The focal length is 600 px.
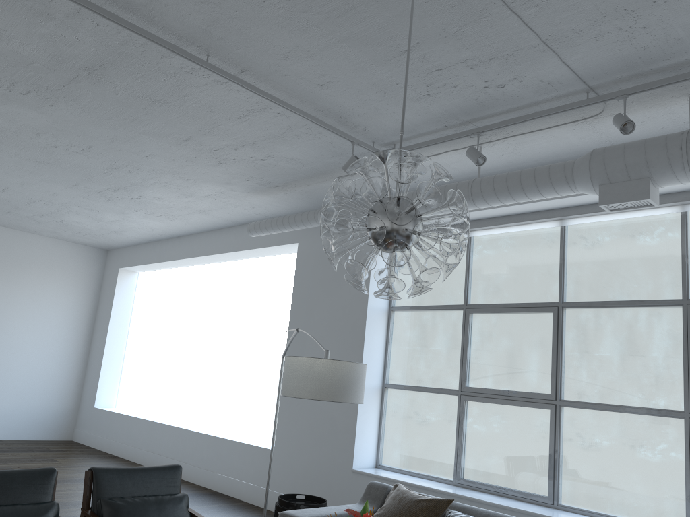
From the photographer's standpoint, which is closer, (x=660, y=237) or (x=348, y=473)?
(x=348, y=473)

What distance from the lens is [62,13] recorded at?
11.0 feet

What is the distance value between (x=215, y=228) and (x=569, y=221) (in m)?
4.79

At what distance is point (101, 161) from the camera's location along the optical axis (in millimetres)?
5806

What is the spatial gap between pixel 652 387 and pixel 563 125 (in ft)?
55.9

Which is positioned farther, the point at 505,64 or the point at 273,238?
the point at 273,238

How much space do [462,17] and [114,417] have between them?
26.6 feet

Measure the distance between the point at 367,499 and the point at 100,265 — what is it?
25.4ft

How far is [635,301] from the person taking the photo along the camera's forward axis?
4422mm

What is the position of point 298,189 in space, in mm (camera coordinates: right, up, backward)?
(-467, 698, -6040)

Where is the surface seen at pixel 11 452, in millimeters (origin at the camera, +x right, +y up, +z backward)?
(-4550, -2640, -8144)

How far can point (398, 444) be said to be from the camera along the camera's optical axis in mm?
14543

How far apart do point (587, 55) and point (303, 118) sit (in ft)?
6.12

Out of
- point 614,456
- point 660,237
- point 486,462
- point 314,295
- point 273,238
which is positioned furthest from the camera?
point 660,237

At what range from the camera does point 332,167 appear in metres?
5.32

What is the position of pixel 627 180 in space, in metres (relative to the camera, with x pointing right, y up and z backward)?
(1.72, 0.47, -3.63)

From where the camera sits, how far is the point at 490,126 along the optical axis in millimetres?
4056

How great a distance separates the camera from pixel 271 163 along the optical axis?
17.7 ft

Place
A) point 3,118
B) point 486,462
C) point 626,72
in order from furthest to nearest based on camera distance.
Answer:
point 486,462 > point 3,118 > point 626,72

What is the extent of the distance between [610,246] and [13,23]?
1945 cm

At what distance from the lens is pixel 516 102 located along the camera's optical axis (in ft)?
12.6

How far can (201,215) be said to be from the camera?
7.46 meters

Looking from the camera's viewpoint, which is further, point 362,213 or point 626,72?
point 626,72
